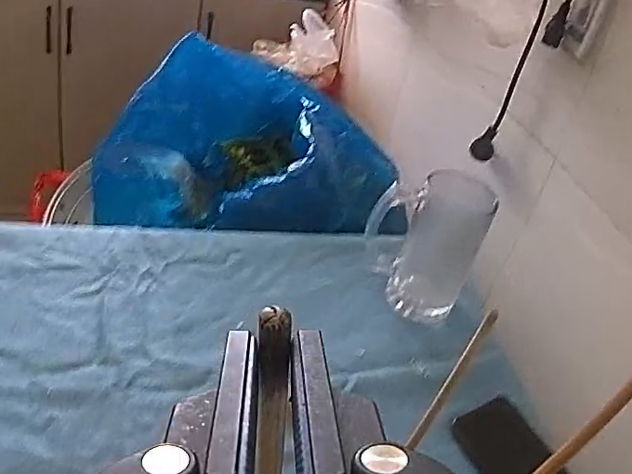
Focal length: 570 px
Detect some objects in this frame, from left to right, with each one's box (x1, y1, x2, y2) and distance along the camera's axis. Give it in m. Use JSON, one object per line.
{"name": "blue plastic bag", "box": [92, 33, 398, 233], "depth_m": 0.859}
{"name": "white plastic bag", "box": [254, 8, 340, 86], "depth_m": 1.296}
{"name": "clear glass mug", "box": [364, 170, 499, 324], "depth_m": 0.540}

